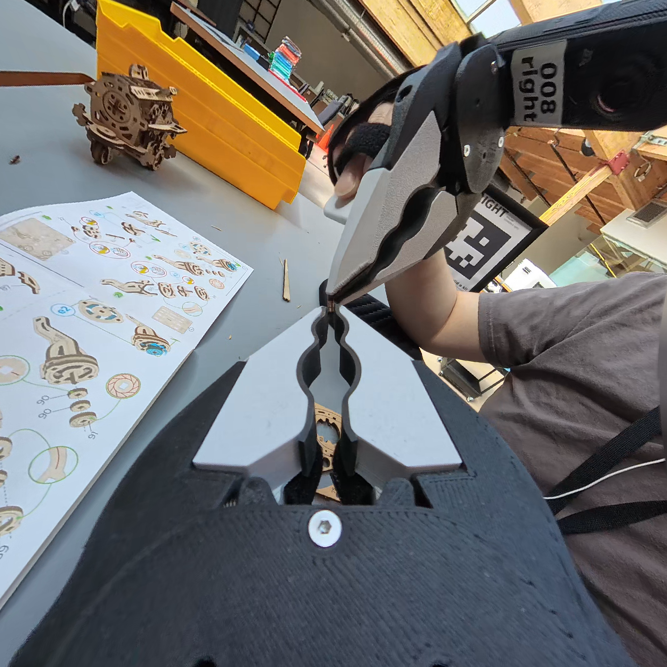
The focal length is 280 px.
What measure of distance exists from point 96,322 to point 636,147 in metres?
6.33

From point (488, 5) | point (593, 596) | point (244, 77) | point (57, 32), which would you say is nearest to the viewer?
point (593, 596)

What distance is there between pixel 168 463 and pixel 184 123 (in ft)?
1.64

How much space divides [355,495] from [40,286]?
23.5 centimetres

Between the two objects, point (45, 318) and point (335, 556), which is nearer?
point (335, 556)

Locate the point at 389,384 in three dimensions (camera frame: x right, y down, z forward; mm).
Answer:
(17, 16, 86)

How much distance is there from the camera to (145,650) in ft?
0.12

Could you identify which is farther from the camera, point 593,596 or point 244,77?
point 244,77

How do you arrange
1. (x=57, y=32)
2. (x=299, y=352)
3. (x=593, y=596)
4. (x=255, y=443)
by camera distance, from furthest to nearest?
(x=57, y=32) → (x=593, y=596) → (x=299, y=352) → (x=255, y=443)

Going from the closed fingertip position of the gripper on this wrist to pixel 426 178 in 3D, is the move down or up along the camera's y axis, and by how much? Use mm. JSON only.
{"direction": "up", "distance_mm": 69}

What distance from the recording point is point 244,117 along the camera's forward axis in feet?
1.30

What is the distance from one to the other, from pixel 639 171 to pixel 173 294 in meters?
6.78

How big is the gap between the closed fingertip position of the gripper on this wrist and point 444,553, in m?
0.12

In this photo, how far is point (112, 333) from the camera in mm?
166

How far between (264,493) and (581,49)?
0.21 m

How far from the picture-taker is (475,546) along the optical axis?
0.05 m

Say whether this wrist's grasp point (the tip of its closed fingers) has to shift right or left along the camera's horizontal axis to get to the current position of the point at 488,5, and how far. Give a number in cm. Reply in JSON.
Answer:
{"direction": "right", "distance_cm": 260.7}

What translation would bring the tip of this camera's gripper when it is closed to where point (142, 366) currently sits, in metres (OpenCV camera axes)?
(-0.111, 0.034, 0.010)

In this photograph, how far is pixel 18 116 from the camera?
0.26 meters

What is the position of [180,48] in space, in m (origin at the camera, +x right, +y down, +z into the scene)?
(-0.262, -0.488, 0.479)

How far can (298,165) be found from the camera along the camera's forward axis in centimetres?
44.5

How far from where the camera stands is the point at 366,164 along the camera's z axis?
0.520 ft

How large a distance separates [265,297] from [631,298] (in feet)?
1.35

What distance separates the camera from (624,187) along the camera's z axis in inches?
174.26

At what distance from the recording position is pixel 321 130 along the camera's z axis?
57.08 inches

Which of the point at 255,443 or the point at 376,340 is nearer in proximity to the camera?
the point at 255,443

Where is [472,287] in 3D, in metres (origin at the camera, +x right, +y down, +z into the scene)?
(0.425, -0.142, 0.855)
